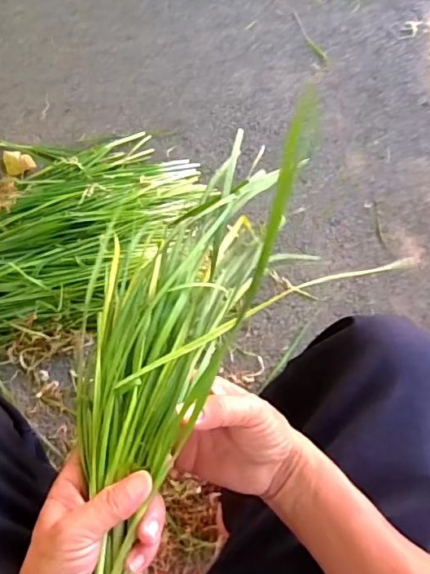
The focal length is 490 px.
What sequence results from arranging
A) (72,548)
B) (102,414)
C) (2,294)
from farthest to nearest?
(2,294), (102,414), (72,548)

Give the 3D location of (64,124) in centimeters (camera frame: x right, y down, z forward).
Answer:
(-30.2, -32.4, 95.7)

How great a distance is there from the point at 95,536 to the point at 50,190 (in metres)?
0.720

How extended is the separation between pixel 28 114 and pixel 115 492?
85.6cm

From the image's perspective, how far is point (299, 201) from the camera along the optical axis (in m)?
0.941

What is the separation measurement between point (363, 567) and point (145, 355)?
0.200 meters

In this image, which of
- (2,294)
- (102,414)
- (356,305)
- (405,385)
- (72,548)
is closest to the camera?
(72,548)

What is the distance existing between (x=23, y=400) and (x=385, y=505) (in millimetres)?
592

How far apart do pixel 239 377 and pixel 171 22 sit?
796 mm

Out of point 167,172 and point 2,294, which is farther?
point 167,172

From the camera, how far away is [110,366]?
1.152 ft

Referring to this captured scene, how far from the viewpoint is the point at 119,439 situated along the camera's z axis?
13.11 inches

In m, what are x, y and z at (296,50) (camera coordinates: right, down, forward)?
(0.174, -0.517, 1.094)

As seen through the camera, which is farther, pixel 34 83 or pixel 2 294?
pixel 34 83

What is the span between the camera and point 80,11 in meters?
1.065

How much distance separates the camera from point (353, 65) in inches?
43.32

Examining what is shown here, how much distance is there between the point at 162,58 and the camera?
104.5cm

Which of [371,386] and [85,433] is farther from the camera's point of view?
[371,386]

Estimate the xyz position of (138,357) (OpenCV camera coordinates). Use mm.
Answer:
(-56, 51, 353)

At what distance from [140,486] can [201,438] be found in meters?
0.075

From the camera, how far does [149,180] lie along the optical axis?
0.899 m

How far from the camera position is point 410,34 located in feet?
3.748

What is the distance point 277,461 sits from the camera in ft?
1.190
